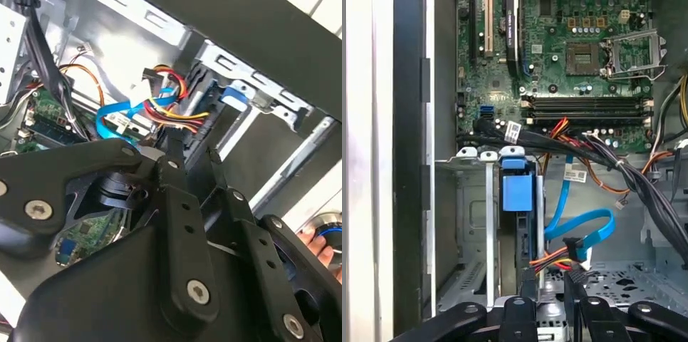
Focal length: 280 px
Which is farther from the spot the photo was taken from, the green motherboard seen at column 556, row 63 or the disk seen at column 518, row 191?
a) the green motherboard
b) the disk
a)
The disk seen at column 518, row 191 from pixel column 423, row 142, distance?
a) 8 centimeters
b) 37 centimeters
c) 17 centimeters
d) 80 centimeters
a)
What depth would a depth sensor at the camera report for pixel column 504, row 284?
a) 21 centimeters
b) 39 centimeters
a)
If you measured straight from pixel column 504, row 284 to the green motherboard seen at column 556, row 63 with a ruler, what would you get?
a) 174 centimeters
b) 50 centimeters
c) 94 centimeters
d) 27 centimeters
d)
How far back from the lens is pixel column 671, row 28?
a) 31 centimeters
b) 7 centimeters
c) 11 centimeters
d) 19 centimeters
a)
What's the camera depth reading for pixel column 356, row 124?
a) 38 centimeters
b) 25 centimeters
a)
Which would the camera see as farther away: pixel column 422, row 39 or pixel column 386, row 237?
a) pixel column 386, row 237
b) pixel column 422, row 39
a)
